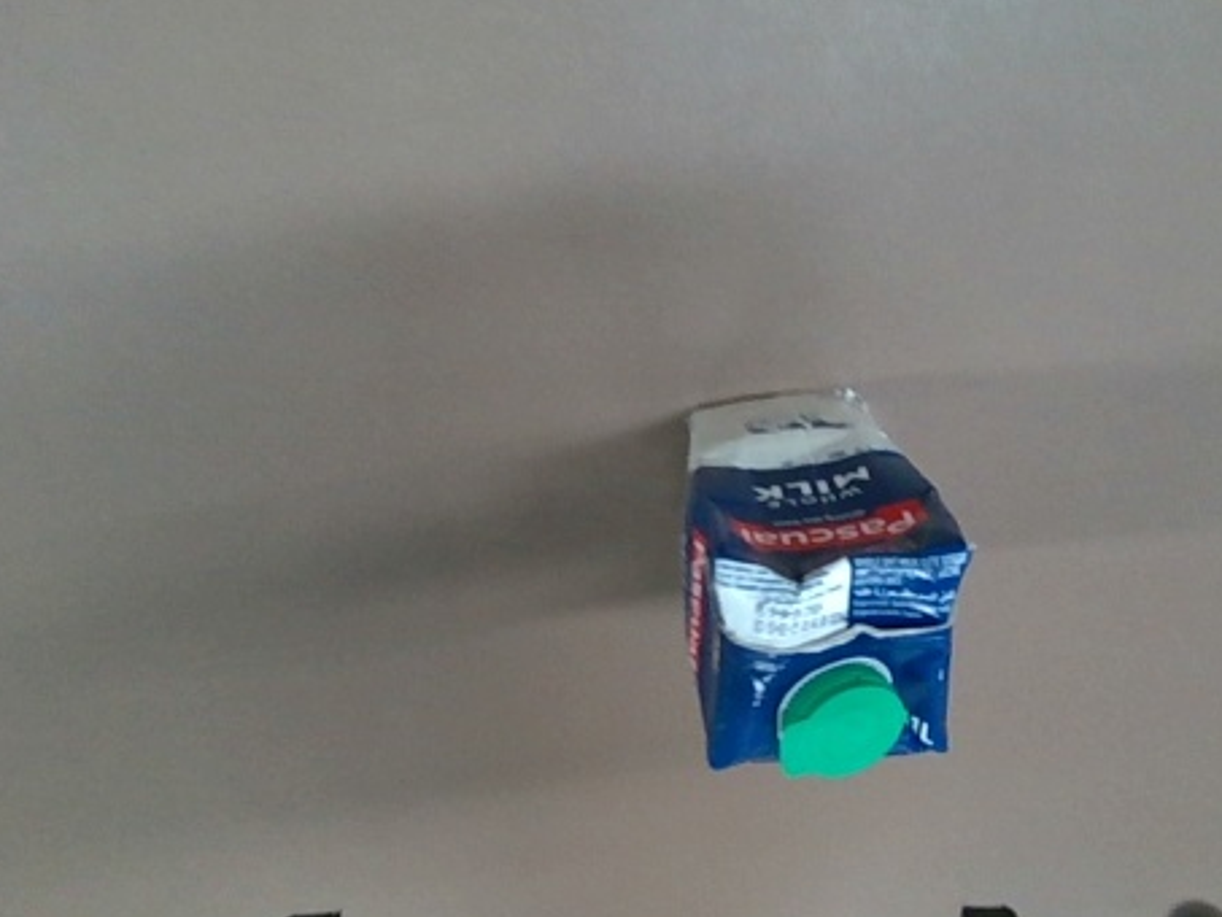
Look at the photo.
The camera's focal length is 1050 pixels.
If the carton near x=818, y=618 gets towed away from the middle of the image, which side goes first, right or left?
=> Right
To move the carton near x=818, y=618 toward the frame edge it is already nearest, should the wrist yaw left or right?
=> Left
